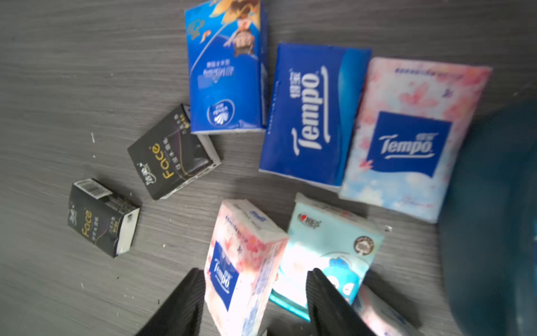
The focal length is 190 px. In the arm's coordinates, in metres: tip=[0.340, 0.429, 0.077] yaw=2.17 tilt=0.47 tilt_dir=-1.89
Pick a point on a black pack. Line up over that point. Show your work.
Black pack: pixel (101, 214)
Where the gripper would land: (267, 265)
Offset right in the image ≈ -0.159 m
Offset up in the image ≈ 0.005 m
Image right, in the arm's axes = (cos(yaw), sin(yaw)) = (cos(2.17), sin(2.17)) = (-0.564, 0.826)
Image up, in the arm's axes = (-sin(yaw), cos(yaw)) = (-0.826, -0.564)
Move = offset right × image right + offset up × image up = -0.159 × (-0.564, 0.826) + 0.005 × (-0.826, -0.564) = (0.086, -0.134) m
Target = tip + move = (0.340, 0.429) + (0.086, -0.134) = (0.426, 0.295) m
Distance to move = √(0.086² + (-0.134)²) = 0.159 m
Already lined up (within 0.02 m)? 0.159 ≥ 0.02, so no
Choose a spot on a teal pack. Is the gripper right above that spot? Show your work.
Teal pack: pixel (336, 240)
Where the gripper would land: (267, 265)
Offset right in the image ≈ 0.037 m
Offset up in the image ≈ 0.010 m
Image right, in the arm's axes = (cos(yaw), sin(yaw)) = (cos(2.17), sin(2.17)) = (-0.564, 0.826)
Image up, in the arm's axes = (-sin(yaw), cos(yaw)) = (-0.826, -0.564)
Move = offset right × image right + offset up × image up = 0.037 × (-0.564, 0.826) + 0.010 × (-0.826, -0.564) = (-0.029, 0.025) m
Target = tip + move = (0.340, 0.429) + (-0.029, 0.025) = (0.311, 0.454) m
Distance to move = √((-0.029)² + 0.025²) = 0.038 m
Lined up (within 0.02 m)? 0.038 ≥ 0.02, so no
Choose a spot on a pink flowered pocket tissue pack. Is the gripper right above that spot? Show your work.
Pink flowered pocket tissue pack: pixel (420, 100)
Where the gripper would land: (267, 265)
Offset right in the image ≈ 0.073 m
Offset up in the image ≈ 0.082 m
Image right, in the arm's axes = (cos(yaw), sin(yaw)) = (cos(2.17), sin(2.17)) = (-0.564, 0.826)
Image up, in the arm's axes = (-sin(yaw), cos(yaw)) = (-0.826, -0.564)
Move = offset right × image right + offset up × image up = 0.073 × (-0.564, 0.826) + 0.082 × (-0.826, -0.564) = (-0.109, 0.014) m
Target = tip + move = (0.340, 0.429) + (-0.109, 0.014) = (0.231, 0.443) m
Distance to move = √((-0.109)² + 0.014²) = 0.110 m
Lined up (within 0.02 m)? 0.110 ≥ 0.02, so no
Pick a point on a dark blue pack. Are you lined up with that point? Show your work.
Dark blue pack: pixel (319, 77)
Where the gripper would land: (267, 265)
Offset right in the image ≈ 0.024 m
Offset up in the image ≈ 0.096 m
Image right, in the arm's axes = (cos(yaw), sin(yaw)) = (cos(2.17), sin(2.17)) = (-0.564, 0.826)
Image up, in the arm's axes = (-sin(yaw), cos(yaw)) = (-0.826, -0.564)
Move = offset right × image right + offset up × image up = 0.024 × (-0.564, 0.826) + 0.096 × (-0.826, -0.564) = (-0.093, -0.034) m
Target = tip + move = (0.340, 0.429) + (-0.093, -0.034) = (0.247, 0.395) m
Distance to move = √((-0.093)² + (-0.034)²) = 0.099 m
Lined up (within 0.02 m)? 0.099 ≥ 0.02, so no
